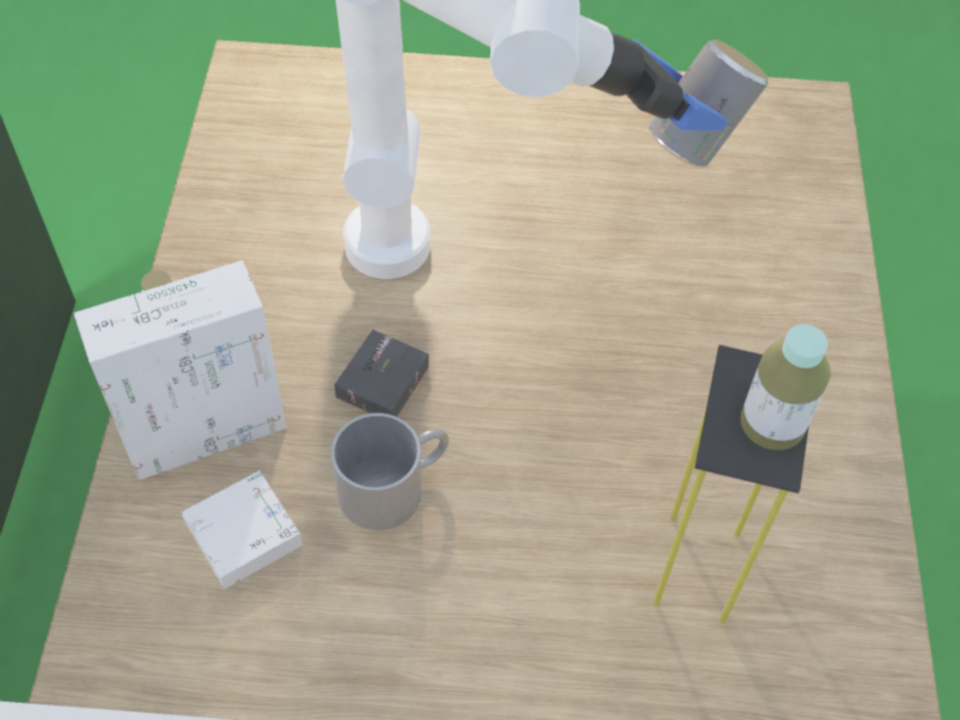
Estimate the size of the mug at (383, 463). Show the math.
Physical size ≈ 11.6 cm
Edge pixels: (365, 528), (397, 418)
Size in the image = √((397 - 365)² + (528 - 418)²) = 115 px
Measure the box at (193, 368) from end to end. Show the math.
Physical size ≈ 16.1 cm
Edge pixels: (104, 397), (269, 344)
Size in the image = √((269 - 104)² + (397 - 344)²) = 173 px
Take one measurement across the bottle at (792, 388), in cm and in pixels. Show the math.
Physical size ≈ 5.1 cm
Edge pixels: (756, 372), (819, 400)
Size in the image = √((819 - 756)² + (400 - 372)²) = 69 px
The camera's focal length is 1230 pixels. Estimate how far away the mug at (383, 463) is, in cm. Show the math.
Depth = focal length × physical size / size in the image = 1230 × 11.6 / 115 = 124.1 cm
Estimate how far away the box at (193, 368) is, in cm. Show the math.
Depth = focal length × physical size / size in the image = 1230 × 16.1 / 173 = 114.5 cm
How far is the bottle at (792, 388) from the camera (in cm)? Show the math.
Depth = focal length × physical size / size in the image = 1230 × 5.1 / 69 = 90.9 cm
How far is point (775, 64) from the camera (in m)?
2.601
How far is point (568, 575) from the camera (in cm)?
123.3
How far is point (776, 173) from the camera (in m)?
1.552
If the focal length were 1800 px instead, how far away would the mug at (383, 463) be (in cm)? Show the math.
Depth = focal length × physical size / size in the image = 1800 × 11.6 / 115 = 181.6 cm
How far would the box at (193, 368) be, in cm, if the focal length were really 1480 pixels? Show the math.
Depth = focal length × physical size / size in the image = 1480 × 16.1 / 173 = 137.7 cm
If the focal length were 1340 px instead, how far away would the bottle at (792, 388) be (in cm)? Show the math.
Depth = focal length × physical size / size in the image = 1340 × 5.1 / 69 = 99.0 cm
